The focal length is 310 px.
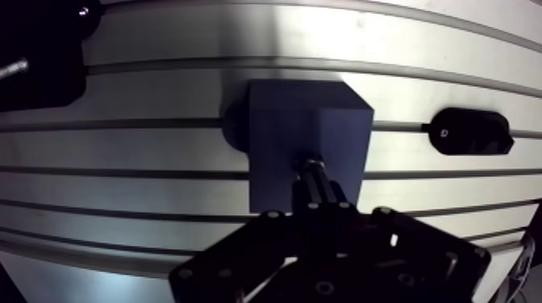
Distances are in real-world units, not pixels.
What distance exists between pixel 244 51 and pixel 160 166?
0.414ft

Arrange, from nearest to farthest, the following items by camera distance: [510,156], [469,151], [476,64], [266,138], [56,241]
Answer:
[266,138] → [476,64] → [469,151] → [510,156] → [56,241]

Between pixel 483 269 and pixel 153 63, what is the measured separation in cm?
25.4

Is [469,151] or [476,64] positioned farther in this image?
[469,151]

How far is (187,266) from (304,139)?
0.109 meters

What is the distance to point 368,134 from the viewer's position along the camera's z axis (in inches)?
7.13

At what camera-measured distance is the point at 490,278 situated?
35.2cm

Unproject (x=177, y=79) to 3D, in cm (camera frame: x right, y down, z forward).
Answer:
(-6.5, -6.0, 23.4)

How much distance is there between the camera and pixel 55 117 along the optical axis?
24.5 cm

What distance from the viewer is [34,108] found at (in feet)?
0.736

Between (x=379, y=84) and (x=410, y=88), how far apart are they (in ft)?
0.100

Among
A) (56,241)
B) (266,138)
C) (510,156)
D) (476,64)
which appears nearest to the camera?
(266,138)

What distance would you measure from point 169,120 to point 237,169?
7.3 cm

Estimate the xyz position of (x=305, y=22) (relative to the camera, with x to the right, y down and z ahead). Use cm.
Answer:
(3.4, -9.8, 21.4)

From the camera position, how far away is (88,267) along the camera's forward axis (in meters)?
0.320

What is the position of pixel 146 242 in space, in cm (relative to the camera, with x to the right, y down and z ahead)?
(-12.3, 9.6, 31.3)

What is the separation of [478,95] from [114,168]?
355 mm

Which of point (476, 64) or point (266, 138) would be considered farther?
point (476, 64)

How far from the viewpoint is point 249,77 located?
9.24 inches

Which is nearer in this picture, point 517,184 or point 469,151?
point 469,151

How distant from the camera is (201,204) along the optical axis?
11.36 inches

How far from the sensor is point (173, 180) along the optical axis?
0.277 meters

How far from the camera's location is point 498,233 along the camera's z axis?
1.080ft
